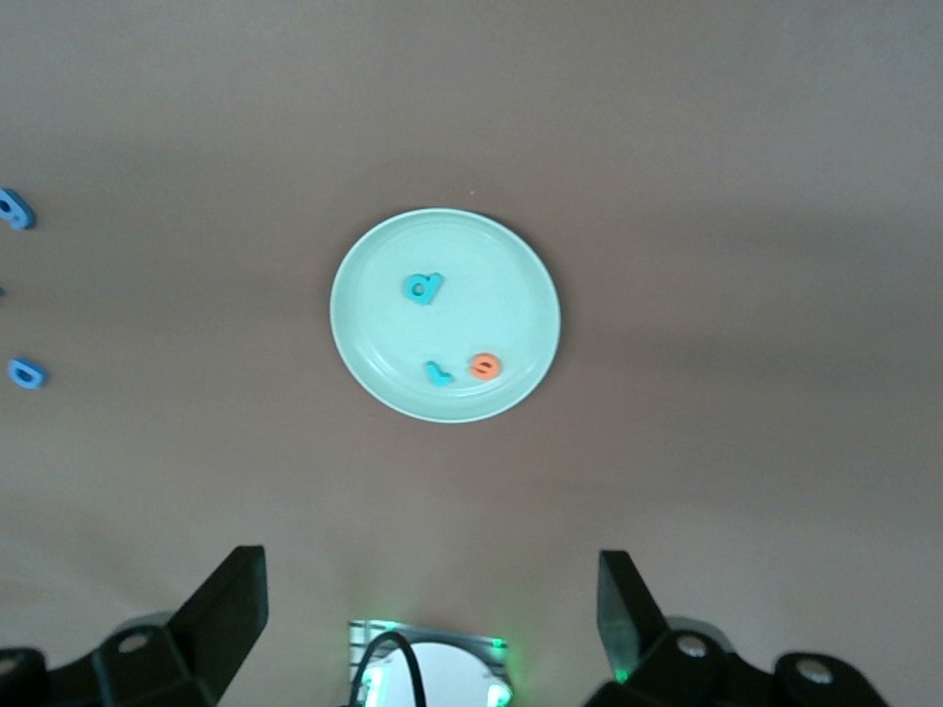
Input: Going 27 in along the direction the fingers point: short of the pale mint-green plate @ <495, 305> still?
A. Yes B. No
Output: B.
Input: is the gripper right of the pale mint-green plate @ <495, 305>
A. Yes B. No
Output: B.
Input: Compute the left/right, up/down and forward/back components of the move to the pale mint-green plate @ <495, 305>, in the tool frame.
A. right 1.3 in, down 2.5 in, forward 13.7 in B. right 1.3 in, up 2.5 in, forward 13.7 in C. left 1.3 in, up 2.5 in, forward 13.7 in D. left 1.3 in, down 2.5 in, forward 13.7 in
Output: B.
